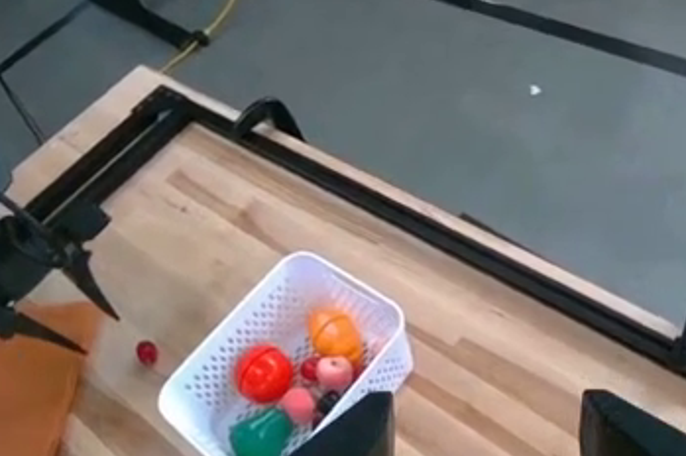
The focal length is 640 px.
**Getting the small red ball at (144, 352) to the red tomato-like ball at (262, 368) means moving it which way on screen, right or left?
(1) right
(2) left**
(1)

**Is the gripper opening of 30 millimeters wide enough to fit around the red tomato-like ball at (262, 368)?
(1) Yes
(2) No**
(2)

